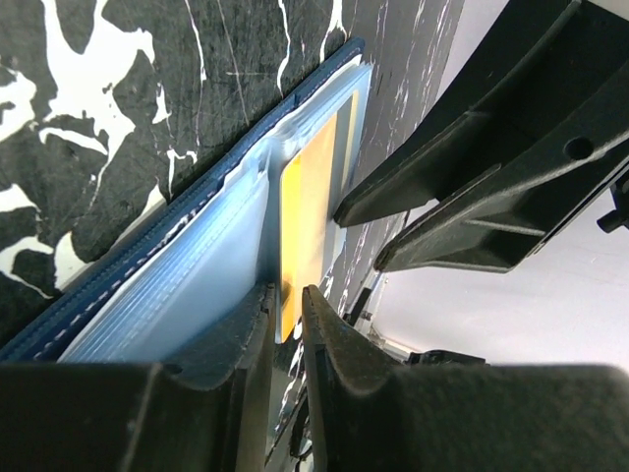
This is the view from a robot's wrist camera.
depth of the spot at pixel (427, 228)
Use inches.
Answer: 6.1
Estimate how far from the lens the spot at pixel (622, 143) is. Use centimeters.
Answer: 16.2
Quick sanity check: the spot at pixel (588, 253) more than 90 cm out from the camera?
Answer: No.
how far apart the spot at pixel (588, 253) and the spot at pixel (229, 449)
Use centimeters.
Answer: 63.8
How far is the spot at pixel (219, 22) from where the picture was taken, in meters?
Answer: 0.082
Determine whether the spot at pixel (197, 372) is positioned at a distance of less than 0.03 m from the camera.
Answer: No.
